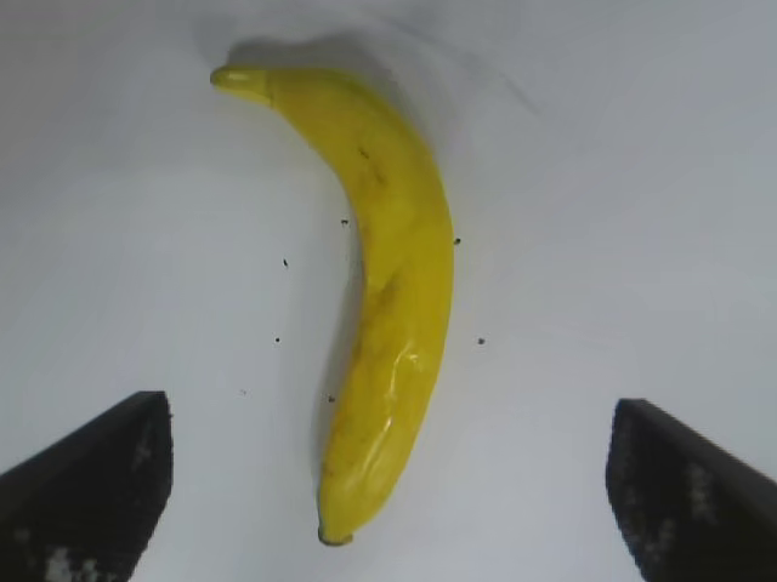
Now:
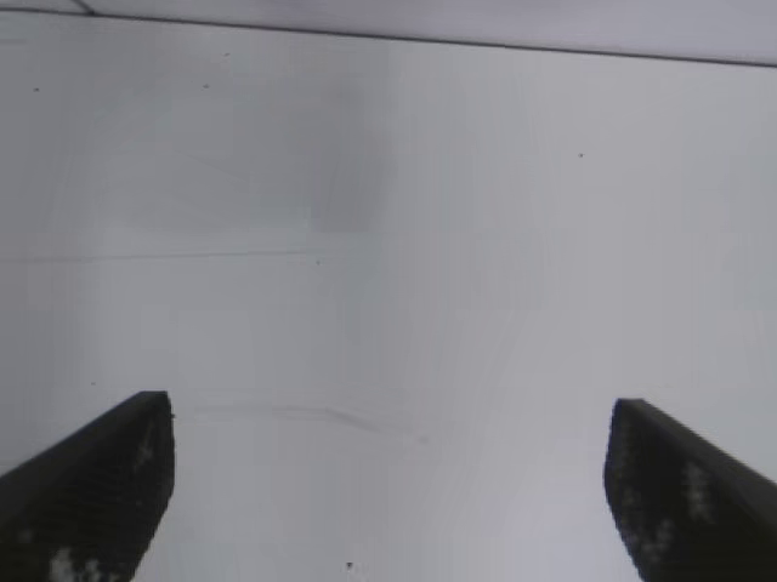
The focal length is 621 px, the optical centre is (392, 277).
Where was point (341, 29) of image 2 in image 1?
out of view
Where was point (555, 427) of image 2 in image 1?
[710, 175]
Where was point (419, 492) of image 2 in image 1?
[551, 181]
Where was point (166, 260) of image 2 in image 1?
out of view
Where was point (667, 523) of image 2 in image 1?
on the gripper
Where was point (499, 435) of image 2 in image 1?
[654, 159]
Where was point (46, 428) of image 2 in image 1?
out of view
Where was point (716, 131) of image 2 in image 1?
out of view
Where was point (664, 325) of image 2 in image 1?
out of view
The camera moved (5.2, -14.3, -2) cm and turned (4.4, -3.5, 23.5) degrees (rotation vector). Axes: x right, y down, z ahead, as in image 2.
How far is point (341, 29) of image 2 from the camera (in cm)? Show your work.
Match in image 1: out of view, so can't triangulate
Depth ≈ 27.6 cm
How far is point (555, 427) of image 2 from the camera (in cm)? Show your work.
Match in image 1: (710, 175)
Lens distortion: small
Without the rotation = (710, 175) rotated by (-4.4, 3.5, -23.5) degrees = (693, 93)
Shift in y = 93 − 427 = -334 px
Pixels from centre = 93 − 277 = -184 px
Depth = (focal length × move down − pixels from centre × move ahead) ÷ shift = (621 × (-14.3) − (-184) × (-2)) ÷ (-334) = (-8880.3 − 368) ÷ (-334) = -9248.3 ÷ (-334) = 27.7 cm
